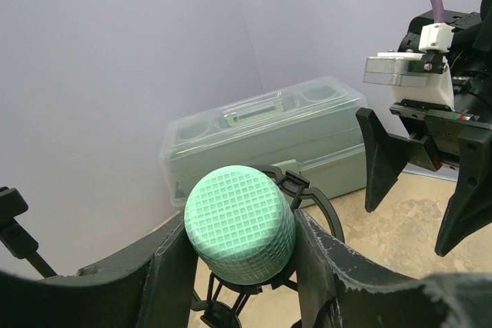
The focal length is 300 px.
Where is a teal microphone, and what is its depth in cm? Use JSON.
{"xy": [240, 221], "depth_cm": 10.5}
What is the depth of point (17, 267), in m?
0.53
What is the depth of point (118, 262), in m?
0.08
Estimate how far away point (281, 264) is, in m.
0.12
